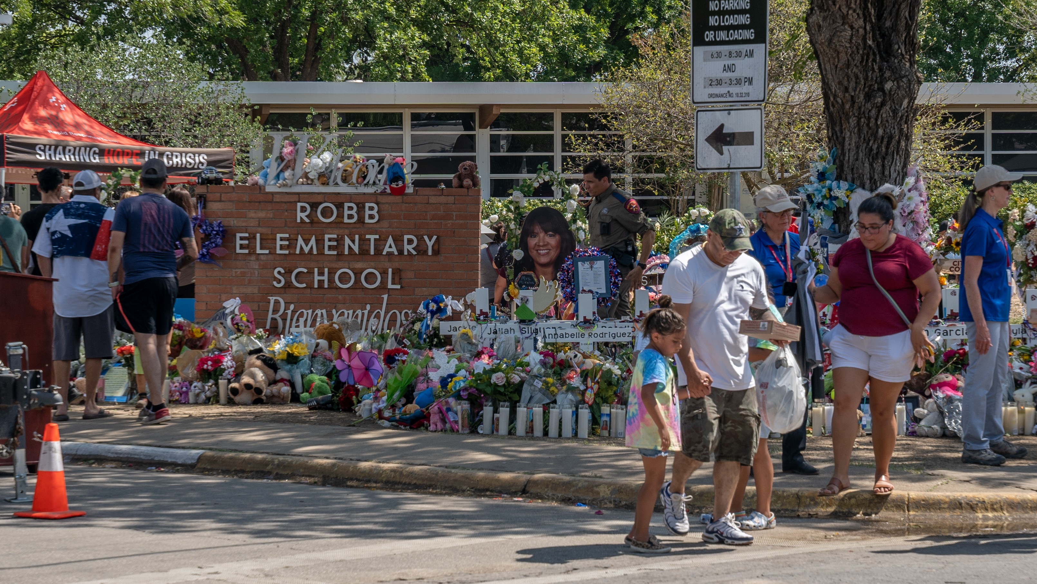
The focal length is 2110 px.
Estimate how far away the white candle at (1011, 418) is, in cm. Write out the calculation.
Edge pixels: (1010, 401), (1010, 435)
Actual size: about 27.1 cm
Size in pixels = 435 - 401 = 34 px
Depth = focal length * actual size / size in pixels = 2110 * 27.1 / 34 = 1681.8 cm
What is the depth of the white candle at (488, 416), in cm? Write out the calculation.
Edge pixels: (487, 399), (488, 434)
Actual size: about 27.6 cm
Size in pixels = sqrt((488 - 487)^2 + (434 - 399)^2) = 35 px
Depth = focal length * actual size / size in pixels = 2110 * 27.6 / 35 = 1663.9 cm
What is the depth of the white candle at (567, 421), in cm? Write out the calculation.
Edge pixels: (566, 404), (567, 437)
Actual size: about 26.1 cm
Size in pixels = sqrt((567 - 566)^2 + (437 - 404)^2) = 33 px
Depth = focal length * actual size / size in pixels = 2110 * 26.1 / 33 = 1668.8 cm
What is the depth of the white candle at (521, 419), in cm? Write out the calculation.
Edge pixels: (522, 403), (521, 436)
Actual size: about 26.0 cm
Size in pixels = sqrt((522 - 521)^2 + (436 - 403)^2) = 33 px
Depth = focal length * actual size / size in pixels = 2110 * 26.0 / 33 = 1662.4 cm
